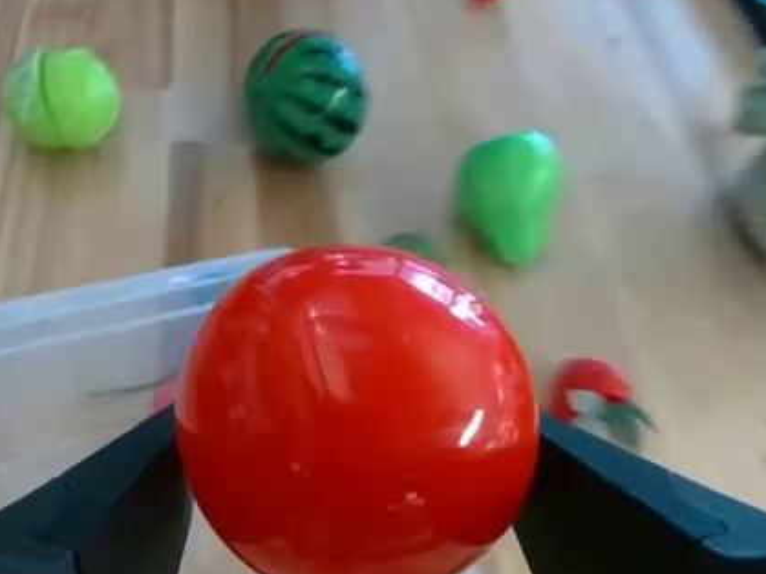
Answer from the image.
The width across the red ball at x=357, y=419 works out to 5.0 cm.
